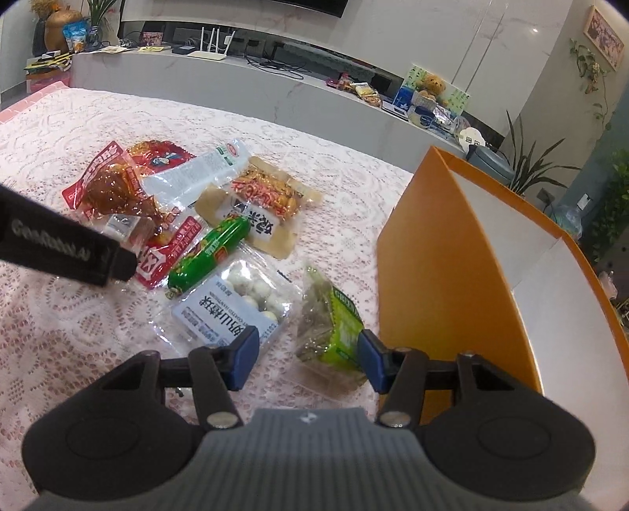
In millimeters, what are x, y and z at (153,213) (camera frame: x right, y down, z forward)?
(-116, -38, 193)

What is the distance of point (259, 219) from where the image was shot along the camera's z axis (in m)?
0.24

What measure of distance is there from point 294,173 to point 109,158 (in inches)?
8.28

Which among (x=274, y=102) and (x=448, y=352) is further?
(x=274, y=102)

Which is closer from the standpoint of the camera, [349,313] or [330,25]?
[349,313]

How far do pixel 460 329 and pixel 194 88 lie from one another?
159.7 centimetres

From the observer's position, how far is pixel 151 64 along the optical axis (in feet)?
3.68

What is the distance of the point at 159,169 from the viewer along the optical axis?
0.749 ft

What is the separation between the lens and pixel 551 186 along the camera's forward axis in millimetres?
1528

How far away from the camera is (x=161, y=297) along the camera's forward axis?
0.18 meters

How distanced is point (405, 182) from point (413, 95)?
1233 mm

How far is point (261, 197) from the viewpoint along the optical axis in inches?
9.81

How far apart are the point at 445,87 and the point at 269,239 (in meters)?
1.59

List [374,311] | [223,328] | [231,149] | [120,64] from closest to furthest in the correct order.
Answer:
[223,328] → [374,311] → [231,149] → [120,64]

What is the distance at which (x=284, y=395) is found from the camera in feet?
0.53

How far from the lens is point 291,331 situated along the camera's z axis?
0.19 metres

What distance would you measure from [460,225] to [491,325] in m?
0.07

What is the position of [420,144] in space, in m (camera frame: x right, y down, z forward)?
(0.550, -0.605, 1.307)

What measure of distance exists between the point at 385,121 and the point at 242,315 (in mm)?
1368

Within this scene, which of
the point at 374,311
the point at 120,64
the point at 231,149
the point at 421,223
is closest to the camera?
the point at 421,223

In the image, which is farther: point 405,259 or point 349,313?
point 405,259

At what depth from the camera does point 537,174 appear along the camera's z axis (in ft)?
4.21

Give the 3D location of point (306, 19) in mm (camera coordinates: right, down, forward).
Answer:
(-21, -1280, 1135)
